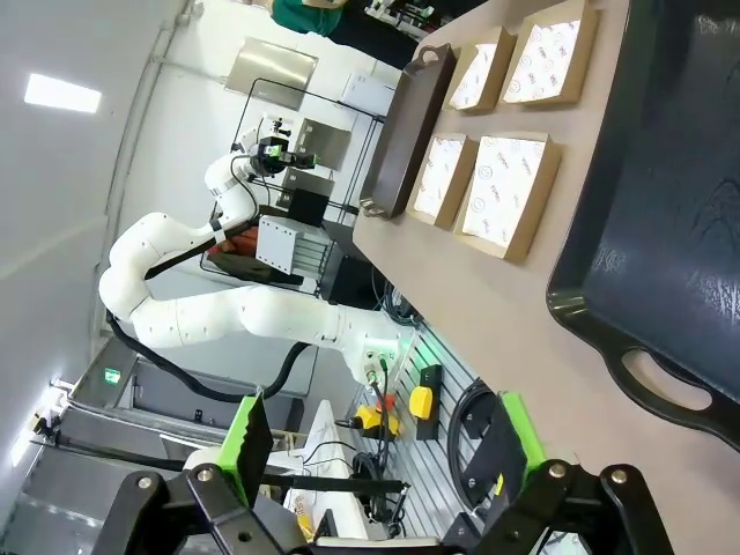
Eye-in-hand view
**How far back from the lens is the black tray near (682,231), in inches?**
About 9.9 inches

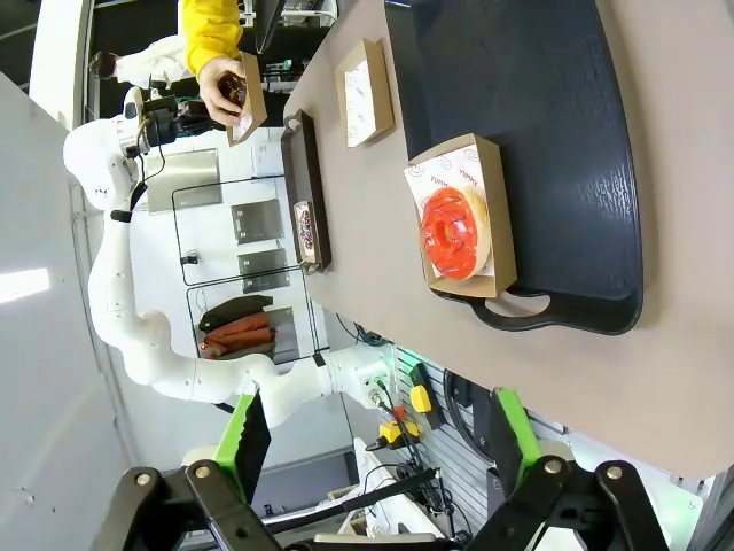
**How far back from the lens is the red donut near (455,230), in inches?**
About 15.5 inches

